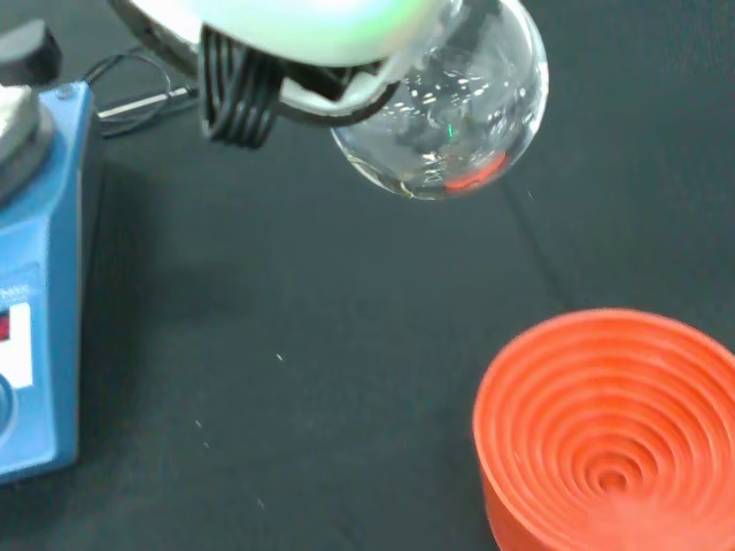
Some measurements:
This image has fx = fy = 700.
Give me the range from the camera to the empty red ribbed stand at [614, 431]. The camera is 0.256 m from the empty red ribbed stand at [614, 431].
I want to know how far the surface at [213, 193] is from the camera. Around 0.451 m.
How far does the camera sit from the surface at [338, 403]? 0.324 m or so.
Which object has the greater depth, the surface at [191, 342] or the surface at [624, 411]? The surface at [191, 342] is the more distant one.
